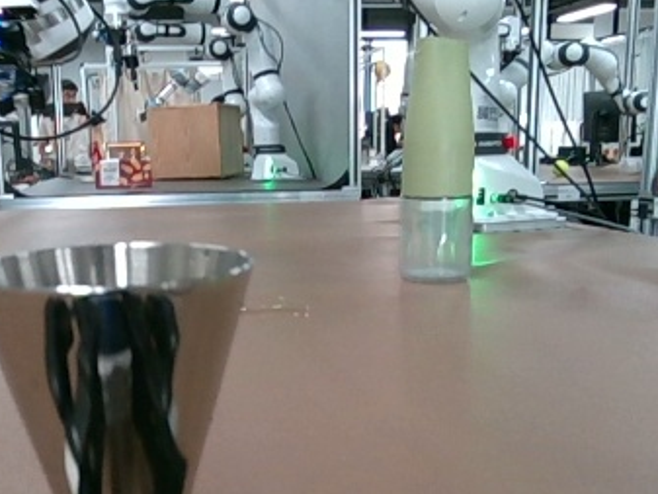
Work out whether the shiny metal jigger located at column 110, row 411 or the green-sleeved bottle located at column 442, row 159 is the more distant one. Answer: the green-sleeved bottle
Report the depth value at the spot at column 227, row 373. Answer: 447 millimetres
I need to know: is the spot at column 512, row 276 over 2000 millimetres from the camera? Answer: nope
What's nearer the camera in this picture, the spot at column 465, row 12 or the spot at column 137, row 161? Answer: the spot at column 465, row 12
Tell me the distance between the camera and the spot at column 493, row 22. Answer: 1090 millimetres
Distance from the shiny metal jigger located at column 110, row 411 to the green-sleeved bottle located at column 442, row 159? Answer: 667 millimetres
